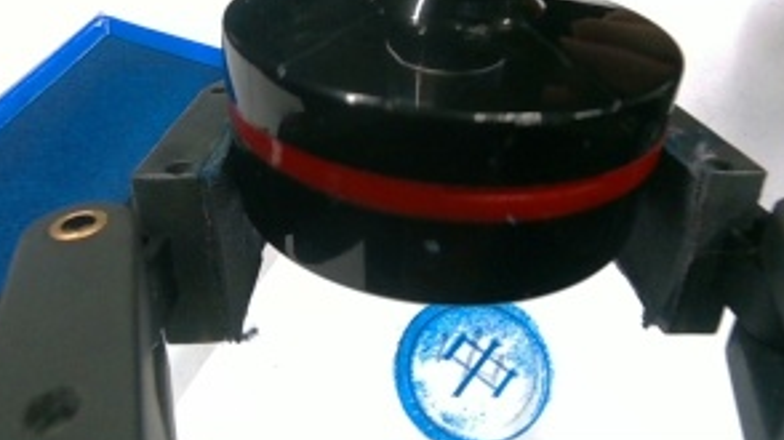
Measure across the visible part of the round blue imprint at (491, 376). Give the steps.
Actual size ≈ 4.3 cm
Opposite edges: (395, 380), (550, 374)
Size in pixels = √((550 − 395)² + (380 − 374)²) = 155 px
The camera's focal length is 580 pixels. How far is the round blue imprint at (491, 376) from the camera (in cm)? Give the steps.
Depth = focal length × actual size ÷ size in pixels = 580 × 4.3 ÷ 155 = 16.1 cm
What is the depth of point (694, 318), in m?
0.078
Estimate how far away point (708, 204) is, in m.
0.072
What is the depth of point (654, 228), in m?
0.081
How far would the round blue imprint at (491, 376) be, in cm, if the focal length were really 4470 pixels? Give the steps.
Depth = focal length × actual size ÷ size in pixels = 4470 × 4.3 ÷ 155 = 124.0 cm
